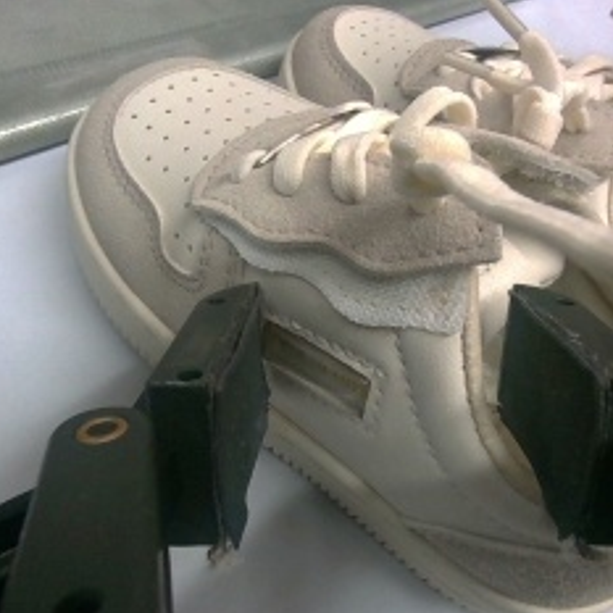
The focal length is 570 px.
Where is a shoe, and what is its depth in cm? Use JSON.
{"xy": [240, 185], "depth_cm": 9.6}
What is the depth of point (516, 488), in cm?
8.2
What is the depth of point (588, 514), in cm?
7.1
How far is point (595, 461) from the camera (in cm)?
7.0
